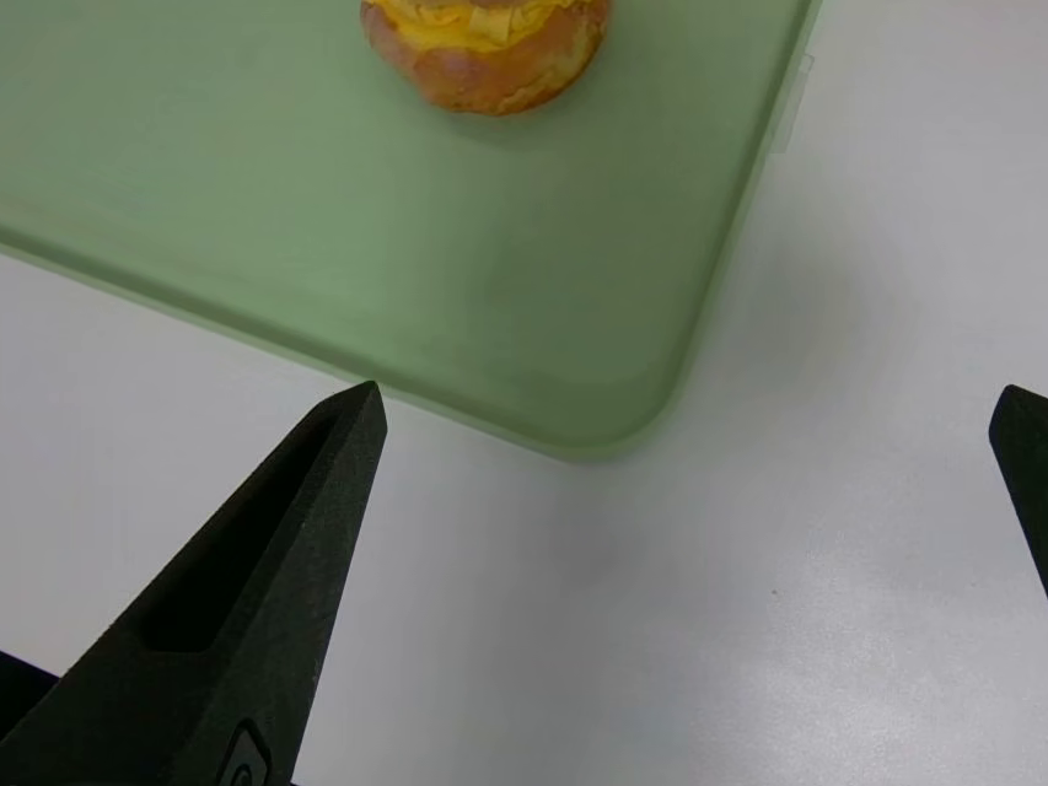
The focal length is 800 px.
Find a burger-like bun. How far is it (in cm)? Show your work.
Position in the image: (492, 57)
Edges: (382, 57), (592, 57)
Size in the image = 592 - 382 = 210 px
Actual size ≈ 6.1 cm
Depth = focal length * actual size / size in the image = 800 * 6.1 / 210 = 23.2 cm
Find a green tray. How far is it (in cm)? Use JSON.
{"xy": [181, 145], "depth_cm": 27.2}
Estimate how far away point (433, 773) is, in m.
0.27
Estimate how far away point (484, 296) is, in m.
0.26
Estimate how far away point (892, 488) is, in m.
0.24
